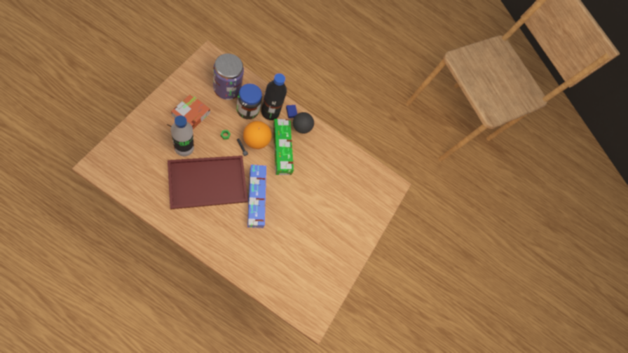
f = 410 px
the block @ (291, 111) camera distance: 1.30 metres
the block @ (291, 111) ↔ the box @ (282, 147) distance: 0.14 metres
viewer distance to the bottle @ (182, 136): 1.07 metres
